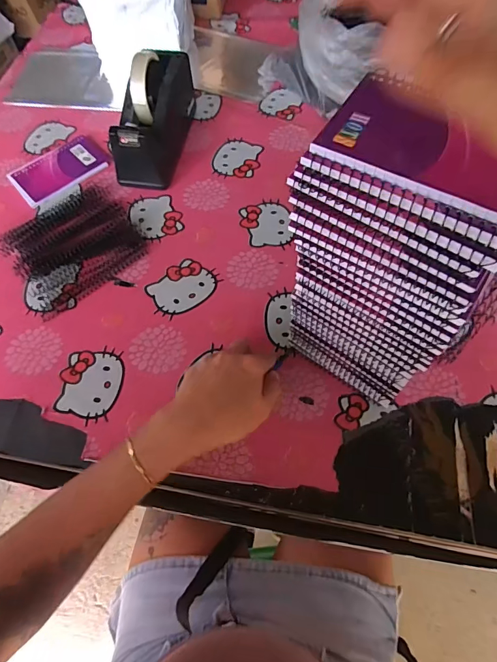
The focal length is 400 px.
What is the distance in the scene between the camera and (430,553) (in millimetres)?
393

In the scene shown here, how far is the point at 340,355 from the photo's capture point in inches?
16.10

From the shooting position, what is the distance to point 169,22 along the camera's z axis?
0.708 m

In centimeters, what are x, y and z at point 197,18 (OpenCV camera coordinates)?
(-10.4, -63.4, 81.2)

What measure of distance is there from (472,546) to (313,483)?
15.8cm

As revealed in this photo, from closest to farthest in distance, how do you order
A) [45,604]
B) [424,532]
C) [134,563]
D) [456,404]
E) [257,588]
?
[45,604] → [424,532] → [456,404] → [257,588] → [134,563]

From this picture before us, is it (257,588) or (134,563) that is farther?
(134,563)

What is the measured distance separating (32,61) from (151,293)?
1.913 feet

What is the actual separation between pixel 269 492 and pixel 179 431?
5.50 inches

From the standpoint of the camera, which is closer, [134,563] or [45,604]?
[45,604]

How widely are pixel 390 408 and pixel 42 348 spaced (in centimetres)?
41.3

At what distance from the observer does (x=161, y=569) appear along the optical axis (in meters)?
0.527

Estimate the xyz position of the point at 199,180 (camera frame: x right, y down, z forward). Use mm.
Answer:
(-74, -231, 614)

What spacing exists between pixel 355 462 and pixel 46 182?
1.940ft

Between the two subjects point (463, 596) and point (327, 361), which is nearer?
point (327, 361)

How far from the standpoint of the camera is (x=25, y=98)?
2.466ft

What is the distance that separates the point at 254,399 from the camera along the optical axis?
1.161ft

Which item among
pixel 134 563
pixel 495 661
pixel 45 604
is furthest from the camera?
pixel 495 661

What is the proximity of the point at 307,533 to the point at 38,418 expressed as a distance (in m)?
0.315

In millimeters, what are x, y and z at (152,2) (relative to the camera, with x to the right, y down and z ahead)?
(-164, -560, 683)

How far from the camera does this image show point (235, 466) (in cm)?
41.8

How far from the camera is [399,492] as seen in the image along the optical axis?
403 mm

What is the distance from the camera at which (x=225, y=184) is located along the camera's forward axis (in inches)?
23.98
